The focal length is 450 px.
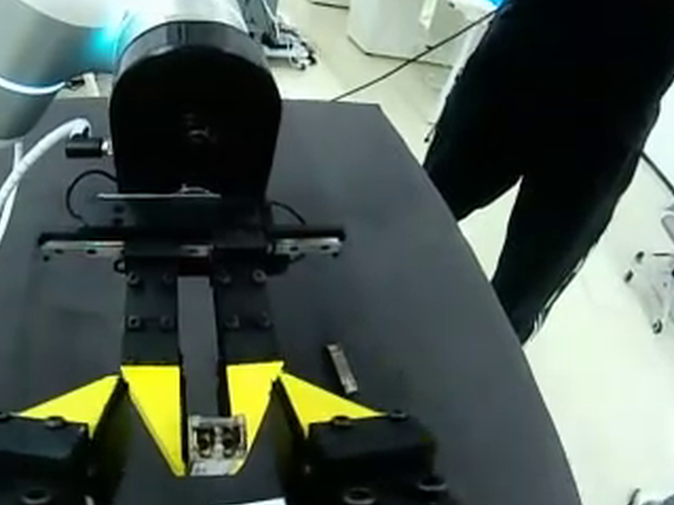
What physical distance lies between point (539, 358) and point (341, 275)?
54.50 inches

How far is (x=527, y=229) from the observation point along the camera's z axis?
3.011 ft

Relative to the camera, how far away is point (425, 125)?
2.547 meters

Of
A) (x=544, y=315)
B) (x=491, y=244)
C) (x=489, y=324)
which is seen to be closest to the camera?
(x=489, y=324)

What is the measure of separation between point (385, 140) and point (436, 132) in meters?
0.374

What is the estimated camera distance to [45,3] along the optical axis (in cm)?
20.3

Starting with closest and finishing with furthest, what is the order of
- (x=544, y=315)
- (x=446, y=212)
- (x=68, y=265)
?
(x=68, y=265), (x=446, y=212), (x=544, y=315)

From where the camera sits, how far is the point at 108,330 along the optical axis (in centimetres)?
38.8

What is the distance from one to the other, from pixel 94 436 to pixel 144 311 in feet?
0.255

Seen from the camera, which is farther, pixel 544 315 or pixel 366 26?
pixel 366 26

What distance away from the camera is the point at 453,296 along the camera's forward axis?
1.784 feet

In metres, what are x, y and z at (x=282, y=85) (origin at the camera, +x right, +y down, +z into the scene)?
(-0.283, -0.945, 2.404)

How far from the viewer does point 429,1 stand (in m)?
2.977

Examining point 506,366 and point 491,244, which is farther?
point 491,244

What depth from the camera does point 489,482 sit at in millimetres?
394

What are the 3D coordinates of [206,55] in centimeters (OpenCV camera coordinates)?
(-4.5, -7.2, 14.7)

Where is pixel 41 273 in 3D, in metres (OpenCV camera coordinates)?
(-0.311, 0.028, 0.401)

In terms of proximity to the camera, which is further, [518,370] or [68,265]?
[518,370]

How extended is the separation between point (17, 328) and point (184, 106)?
34.3cm

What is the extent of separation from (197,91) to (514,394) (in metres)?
0.468

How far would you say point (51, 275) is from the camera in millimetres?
404

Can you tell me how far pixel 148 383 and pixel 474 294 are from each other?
485mm

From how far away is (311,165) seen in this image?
640 mm
